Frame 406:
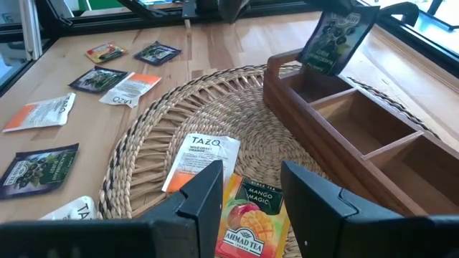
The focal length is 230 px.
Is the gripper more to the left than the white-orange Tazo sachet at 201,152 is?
No
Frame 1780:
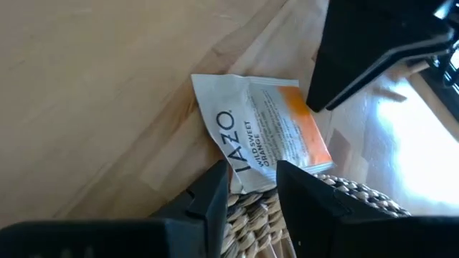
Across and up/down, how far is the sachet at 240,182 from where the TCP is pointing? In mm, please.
Left: 8 millimeters; down: 3 millimeters
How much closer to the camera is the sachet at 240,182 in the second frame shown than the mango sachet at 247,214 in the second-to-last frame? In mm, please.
102 millimeters
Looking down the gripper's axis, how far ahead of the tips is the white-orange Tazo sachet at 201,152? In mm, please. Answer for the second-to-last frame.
138 millimeters
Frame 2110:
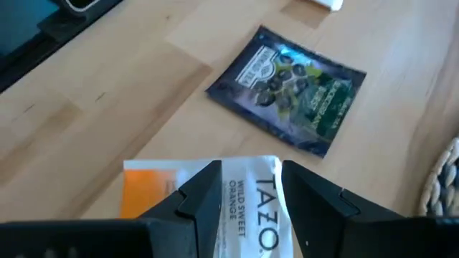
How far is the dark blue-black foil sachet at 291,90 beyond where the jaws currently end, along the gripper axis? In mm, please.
43 millimeters
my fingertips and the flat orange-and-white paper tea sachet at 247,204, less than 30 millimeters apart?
Yes
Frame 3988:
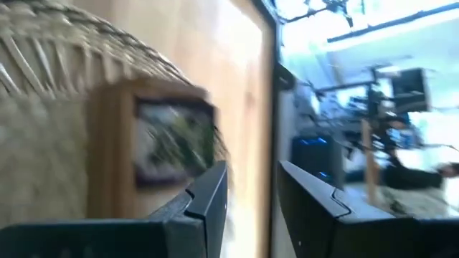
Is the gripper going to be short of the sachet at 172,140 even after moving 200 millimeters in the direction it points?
No
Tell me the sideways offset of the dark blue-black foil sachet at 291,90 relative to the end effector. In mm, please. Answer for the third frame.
Right: 23 millimeters
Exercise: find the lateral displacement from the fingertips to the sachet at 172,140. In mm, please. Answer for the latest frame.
Left: 59 millimeters
